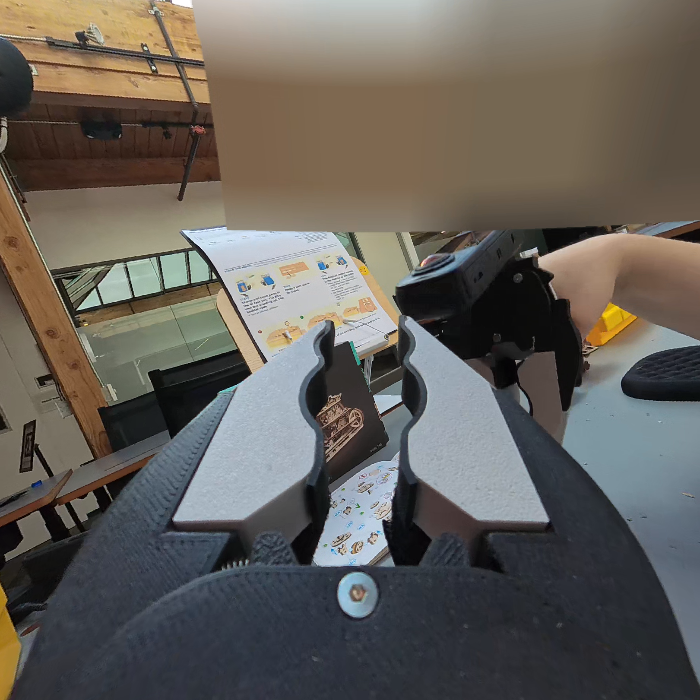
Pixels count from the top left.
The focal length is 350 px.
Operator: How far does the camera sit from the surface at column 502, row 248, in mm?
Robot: around 205 mm
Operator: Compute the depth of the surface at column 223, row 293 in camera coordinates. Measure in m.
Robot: around 0.653 m
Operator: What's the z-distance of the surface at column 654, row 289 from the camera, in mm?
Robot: around 255 mm
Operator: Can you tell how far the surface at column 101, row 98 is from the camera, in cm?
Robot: around 272.7 cm
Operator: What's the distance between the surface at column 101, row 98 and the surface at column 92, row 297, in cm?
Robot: around 197.8 cm
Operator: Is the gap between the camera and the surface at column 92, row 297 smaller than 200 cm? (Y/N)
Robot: N
